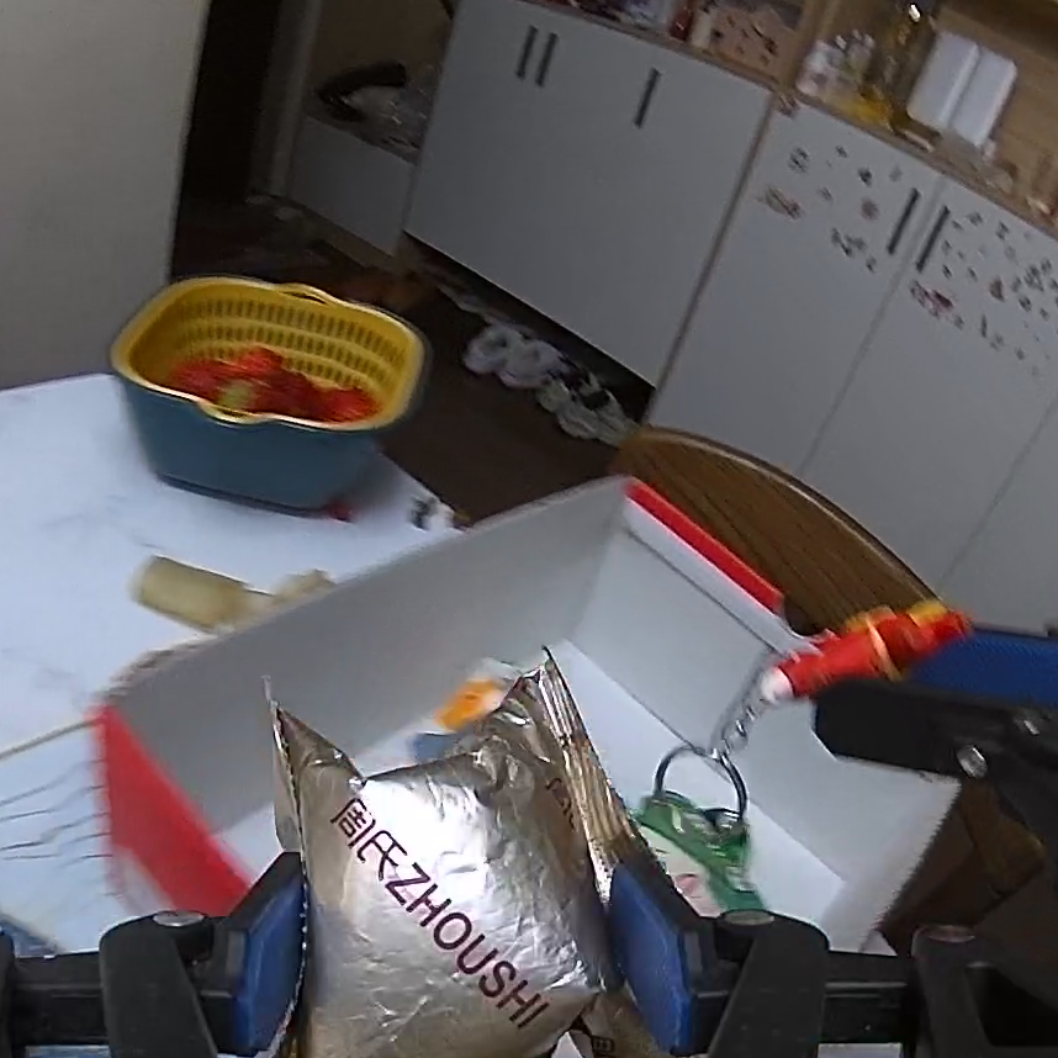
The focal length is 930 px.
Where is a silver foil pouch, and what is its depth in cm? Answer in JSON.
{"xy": [438, 918], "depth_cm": 13.0}
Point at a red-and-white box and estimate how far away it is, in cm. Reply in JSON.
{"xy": [475, 597], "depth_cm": 40.5}
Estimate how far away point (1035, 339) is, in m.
1.464
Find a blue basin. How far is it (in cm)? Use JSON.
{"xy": [252, 463], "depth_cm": 48.7}
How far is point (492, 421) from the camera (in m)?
2.246
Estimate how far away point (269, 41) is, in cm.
257.0
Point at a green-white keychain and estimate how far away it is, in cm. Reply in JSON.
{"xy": [691, 831], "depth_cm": 37.4}
